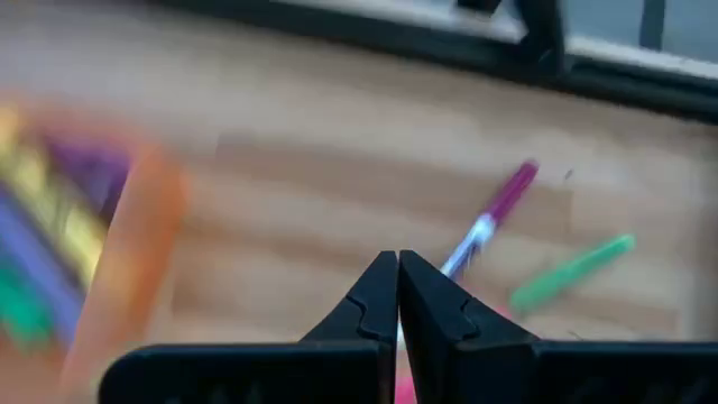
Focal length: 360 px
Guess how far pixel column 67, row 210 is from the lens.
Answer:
7.3 inches
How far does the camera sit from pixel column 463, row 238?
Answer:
8.9 inches
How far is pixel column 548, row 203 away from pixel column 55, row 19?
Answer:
13.3 inches
